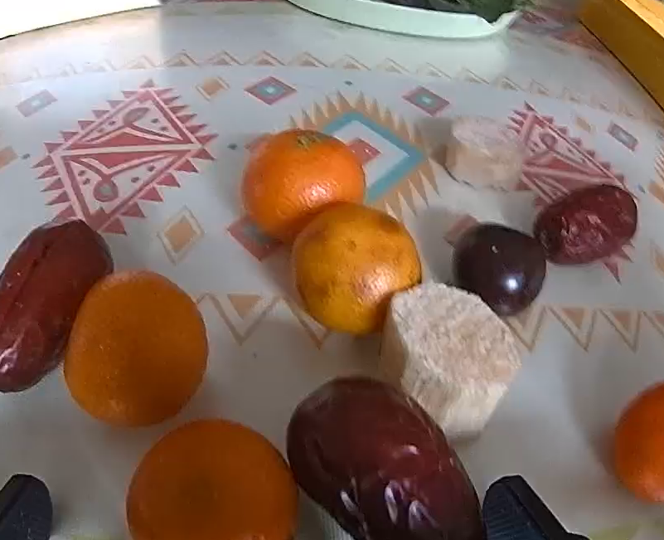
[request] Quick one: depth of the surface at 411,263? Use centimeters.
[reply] 12.3cm
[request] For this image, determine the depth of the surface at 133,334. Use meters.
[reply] 0.095m
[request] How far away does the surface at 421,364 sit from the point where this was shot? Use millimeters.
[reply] 108mm
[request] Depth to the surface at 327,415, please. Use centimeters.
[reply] 9.4cm
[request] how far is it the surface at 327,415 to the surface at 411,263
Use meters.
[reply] 0.046m
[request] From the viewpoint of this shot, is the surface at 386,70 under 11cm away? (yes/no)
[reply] no
